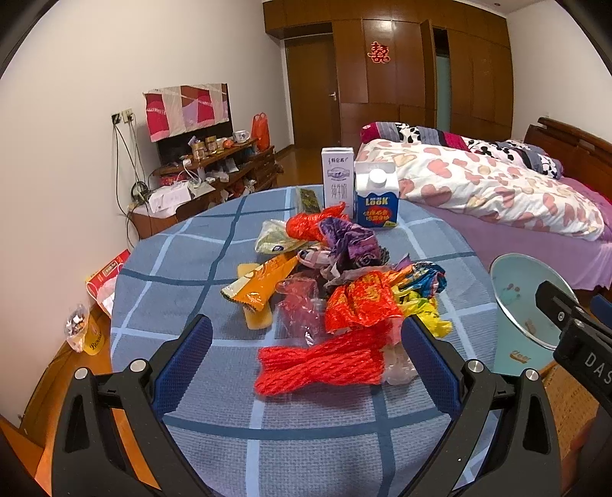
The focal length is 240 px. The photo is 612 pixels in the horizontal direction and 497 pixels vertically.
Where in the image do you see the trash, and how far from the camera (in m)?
(344, 291), 0.198 m

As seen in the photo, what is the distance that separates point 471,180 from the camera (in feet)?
2.30

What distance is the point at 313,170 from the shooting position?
2.85 metres

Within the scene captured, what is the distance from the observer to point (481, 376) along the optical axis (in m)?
0.05

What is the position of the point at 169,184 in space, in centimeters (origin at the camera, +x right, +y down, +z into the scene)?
(-92.2, -45.1, 135.7)

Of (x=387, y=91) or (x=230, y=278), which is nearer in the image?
(x=230, y=278)

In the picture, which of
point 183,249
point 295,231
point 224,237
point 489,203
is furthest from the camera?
point 489,203

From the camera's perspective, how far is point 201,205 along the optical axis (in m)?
1.28

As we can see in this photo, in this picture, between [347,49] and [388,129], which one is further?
[347,49]

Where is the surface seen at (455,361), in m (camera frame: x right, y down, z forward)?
(0.053, 0.039, 0.065)

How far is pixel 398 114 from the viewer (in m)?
2.67

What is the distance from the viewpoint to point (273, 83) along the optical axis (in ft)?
9.58

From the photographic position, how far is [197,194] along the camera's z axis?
121.9 centimetres

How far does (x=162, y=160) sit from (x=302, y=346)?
1.64 metres

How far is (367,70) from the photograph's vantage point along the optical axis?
2.43 meters

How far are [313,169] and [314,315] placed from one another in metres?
2.88

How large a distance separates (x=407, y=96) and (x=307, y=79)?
1676 mm

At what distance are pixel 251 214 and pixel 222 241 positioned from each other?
102mm
